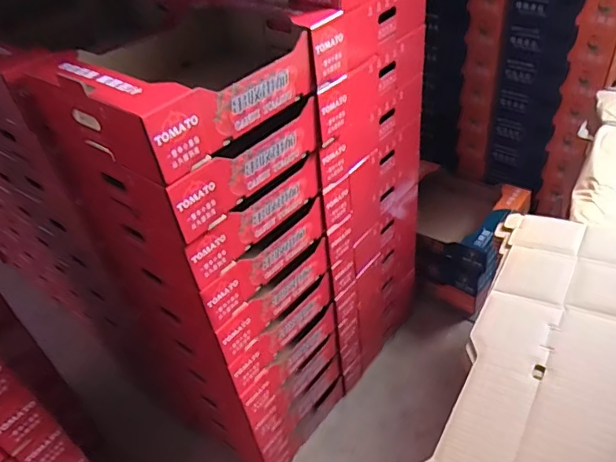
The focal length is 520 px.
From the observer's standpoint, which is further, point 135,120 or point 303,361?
point 303,361

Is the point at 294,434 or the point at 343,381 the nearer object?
the point at 294,434

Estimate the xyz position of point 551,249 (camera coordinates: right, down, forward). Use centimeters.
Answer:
(35.5, 2.8, 74.1)

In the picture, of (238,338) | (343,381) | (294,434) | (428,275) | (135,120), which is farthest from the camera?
(428,275)

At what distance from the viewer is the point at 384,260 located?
134.1 cm

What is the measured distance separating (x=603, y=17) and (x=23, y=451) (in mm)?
1509

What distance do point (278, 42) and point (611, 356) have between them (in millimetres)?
780

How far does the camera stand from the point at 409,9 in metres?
1.024

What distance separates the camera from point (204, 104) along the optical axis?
0.710 meters

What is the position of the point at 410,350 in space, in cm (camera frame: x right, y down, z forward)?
(30.5, 35.9, 152.1)

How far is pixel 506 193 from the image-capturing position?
1.543m

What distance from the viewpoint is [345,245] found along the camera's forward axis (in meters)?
1.144

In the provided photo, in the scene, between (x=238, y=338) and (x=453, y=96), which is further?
(x=453, y=96)

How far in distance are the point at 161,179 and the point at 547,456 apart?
562 mm

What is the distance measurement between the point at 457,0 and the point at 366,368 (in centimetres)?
109.8

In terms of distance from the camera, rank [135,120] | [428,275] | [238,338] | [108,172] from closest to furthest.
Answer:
[135,120] < [108,172] < [238,338] < [428,275]

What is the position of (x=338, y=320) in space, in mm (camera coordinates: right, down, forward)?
(74, 220, 1252)

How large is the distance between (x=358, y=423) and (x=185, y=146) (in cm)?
95.5

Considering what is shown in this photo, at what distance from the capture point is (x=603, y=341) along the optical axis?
0.602 m

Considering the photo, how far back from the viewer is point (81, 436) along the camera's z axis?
130.4 centimetres

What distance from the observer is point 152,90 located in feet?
2.309

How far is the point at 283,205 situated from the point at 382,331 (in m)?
0.723

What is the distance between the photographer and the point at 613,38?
1.240 m
